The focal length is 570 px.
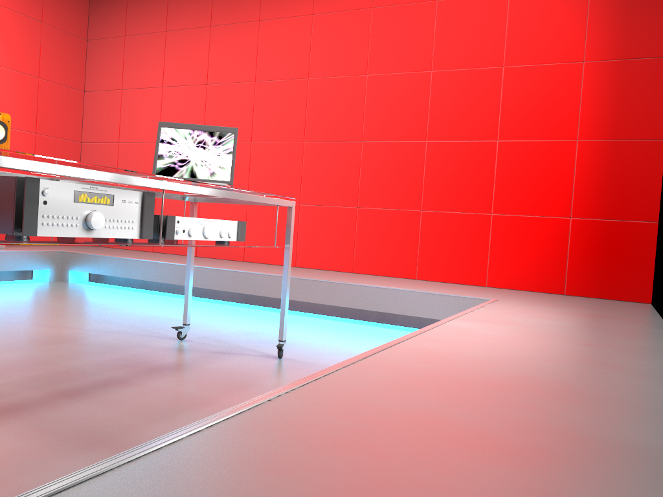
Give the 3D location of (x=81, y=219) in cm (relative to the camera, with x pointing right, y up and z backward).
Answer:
(-67, 8, -153)

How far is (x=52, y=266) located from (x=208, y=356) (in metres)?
2.76

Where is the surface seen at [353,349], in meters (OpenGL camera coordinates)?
(0.10, -0.48, -2.75)

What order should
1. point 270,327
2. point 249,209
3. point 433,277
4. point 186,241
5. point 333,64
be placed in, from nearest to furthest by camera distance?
point 186,241 → point 270,327 → point 433,277 → point 333,64 → point 249,209

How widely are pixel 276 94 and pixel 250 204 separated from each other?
2.38m

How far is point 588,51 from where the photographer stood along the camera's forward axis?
366 cm

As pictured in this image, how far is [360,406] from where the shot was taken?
103 cm

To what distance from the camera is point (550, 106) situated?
3756 mm

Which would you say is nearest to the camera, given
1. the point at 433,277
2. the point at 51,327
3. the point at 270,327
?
the point at 51,327

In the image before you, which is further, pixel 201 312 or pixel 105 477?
pixel 201 312

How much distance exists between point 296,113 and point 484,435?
3952mm

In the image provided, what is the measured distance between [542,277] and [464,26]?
1817 millimetres

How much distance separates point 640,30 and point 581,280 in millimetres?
1580

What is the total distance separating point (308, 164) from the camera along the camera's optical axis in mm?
4538

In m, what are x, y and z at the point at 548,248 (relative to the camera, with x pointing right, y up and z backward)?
(1.42, 0.00, -3.76)

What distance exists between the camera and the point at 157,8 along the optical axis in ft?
17.1

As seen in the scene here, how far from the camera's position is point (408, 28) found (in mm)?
4181

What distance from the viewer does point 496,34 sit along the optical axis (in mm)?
3906

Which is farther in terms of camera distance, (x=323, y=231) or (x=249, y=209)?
(x=249, y=209)

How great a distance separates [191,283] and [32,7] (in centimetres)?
385

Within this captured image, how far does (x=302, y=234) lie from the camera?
4.56 m

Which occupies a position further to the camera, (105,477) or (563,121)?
(563,121)

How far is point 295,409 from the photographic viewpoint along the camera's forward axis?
0.98m
